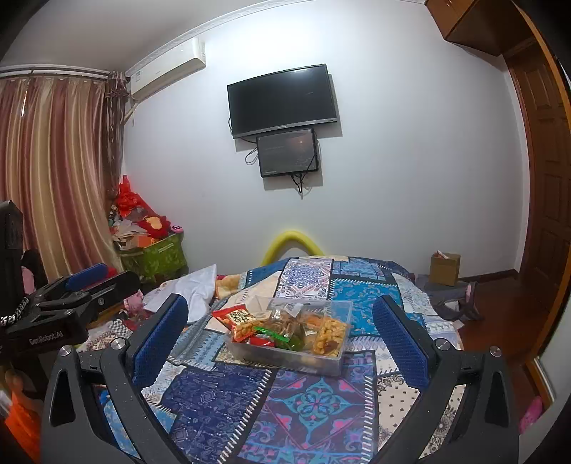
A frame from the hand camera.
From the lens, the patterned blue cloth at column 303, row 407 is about 12 inches away.
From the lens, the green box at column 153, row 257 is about 59 inches away.
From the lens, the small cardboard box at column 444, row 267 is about 42 inches away.
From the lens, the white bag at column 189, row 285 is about 42 inches away.
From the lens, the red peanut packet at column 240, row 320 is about 18 inches away.
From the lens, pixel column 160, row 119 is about 63 inches away.
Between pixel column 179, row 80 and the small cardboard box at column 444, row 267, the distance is 99 inches.
